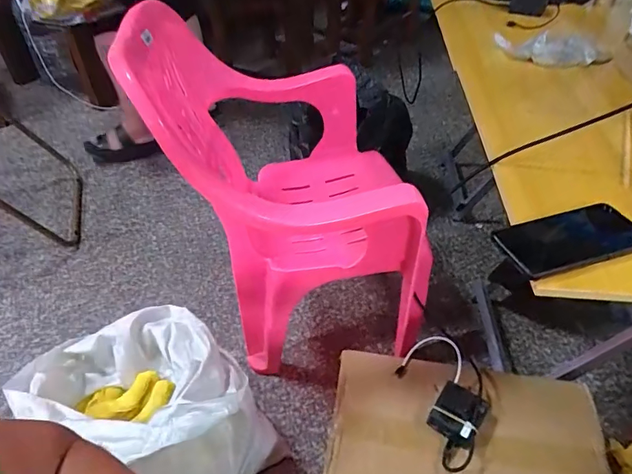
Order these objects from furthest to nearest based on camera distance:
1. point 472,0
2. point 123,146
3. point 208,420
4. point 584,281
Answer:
point 123,146
point 472,0
point 208,420
point 584,281

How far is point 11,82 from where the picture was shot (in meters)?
2.176

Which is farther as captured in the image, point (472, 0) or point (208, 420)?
point (472, 0)

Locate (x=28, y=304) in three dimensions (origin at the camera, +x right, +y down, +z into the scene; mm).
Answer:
(-751, 176, 1137)

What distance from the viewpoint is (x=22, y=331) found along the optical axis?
1079 millimetres

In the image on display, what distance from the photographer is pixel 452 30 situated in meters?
1.180

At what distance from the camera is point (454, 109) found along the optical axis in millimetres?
1829

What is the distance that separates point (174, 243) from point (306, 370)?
576 millimetres

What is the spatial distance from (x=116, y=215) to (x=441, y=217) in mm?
1021

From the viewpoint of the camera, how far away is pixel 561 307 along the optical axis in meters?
1.081

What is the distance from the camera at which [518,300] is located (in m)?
1.117

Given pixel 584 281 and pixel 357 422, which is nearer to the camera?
pixel 584 281

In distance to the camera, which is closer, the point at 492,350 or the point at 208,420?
the point at 208,420

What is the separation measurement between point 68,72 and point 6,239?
1098 mm

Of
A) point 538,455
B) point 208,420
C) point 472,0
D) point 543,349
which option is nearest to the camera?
point 208,420

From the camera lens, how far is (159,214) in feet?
4.578

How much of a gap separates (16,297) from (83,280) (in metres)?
0.168

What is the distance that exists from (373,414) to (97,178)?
4.322ft

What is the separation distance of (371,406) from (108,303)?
75.5 cm

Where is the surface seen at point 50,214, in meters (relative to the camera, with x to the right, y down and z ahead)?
(-0.865, -0.075, 1.423)

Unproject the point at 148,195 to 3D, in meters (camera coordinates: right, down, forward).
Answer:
(-0.565, -0.141, 1.482)

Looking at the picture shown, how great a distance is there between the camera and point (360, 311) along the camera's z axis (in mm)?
1111

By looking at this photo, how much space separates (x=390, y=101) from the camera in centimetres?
120.3
